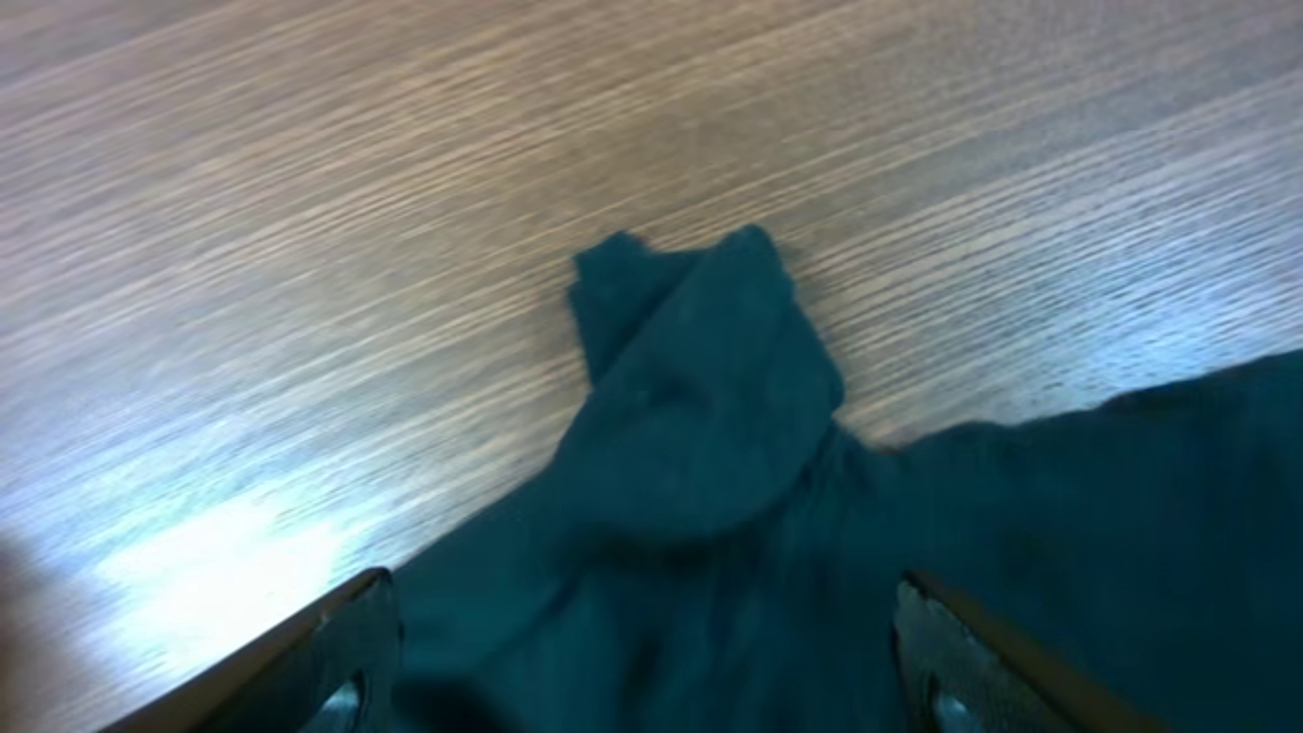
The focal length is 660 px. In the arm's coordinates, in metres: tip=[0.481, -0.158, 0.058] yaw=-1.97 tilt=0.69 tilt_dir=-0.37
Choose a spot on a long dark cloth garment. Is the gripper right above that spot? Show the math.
Long dark cloth garment: at (658, 597)
Spot straight below the gripper: (653, 574)
Gap right in the image ≈ 0.001 m
Gap up in the image ≈ -0.005 m
Image right, in the arm's axes = (cos(yaw), sin(yaw)) = (cos(-1.97), sin(-1.97)) = (-0.389, -0.921)
Image up, in the arm's axes = (-sin(yaw), cos(yaw)) = (0.921, -0.389)
Move = gap right * image right + gap up * image up = 0.001 * (-0.389, -0.921) + (-0.005) * (0.921, -0.389) = (-0.005, 0.001) m
New position = tip + move = (0.481, -0.158) + (-0.005, 0.001) = (0.476, -0.157) m
Distance to move = sqrt((-0.005)^2 + 0.001^2) = 0.005 m
Lined up (within 0.02 m)? 0.005 < 0.02, so yes
